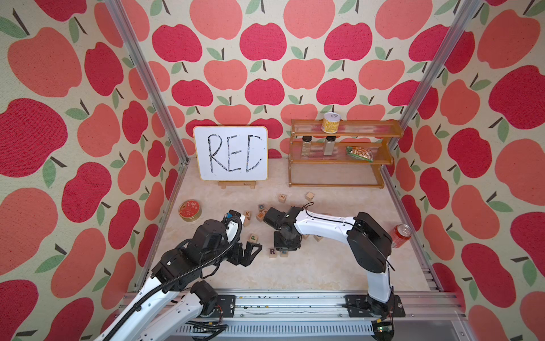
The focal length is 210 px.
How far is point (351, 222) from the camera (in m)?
0.526
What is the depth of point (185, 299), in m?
0.624
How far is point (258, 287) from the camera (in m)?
0.797
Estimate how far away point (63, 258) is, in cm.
54.9
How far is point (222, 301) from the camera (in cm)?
75.5
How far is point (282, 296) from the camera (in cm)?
78.7
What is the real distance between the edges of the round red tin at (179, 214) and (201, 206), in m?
0.102
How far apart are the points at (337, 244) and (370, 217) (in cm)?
42.7
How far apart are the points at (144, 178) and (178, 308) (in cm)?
55.6
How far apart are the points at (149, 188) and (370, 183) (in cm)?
109.2
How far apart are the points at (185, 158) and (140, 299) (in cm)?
92.0
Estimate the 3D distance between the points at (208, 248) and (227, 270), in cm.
38.0
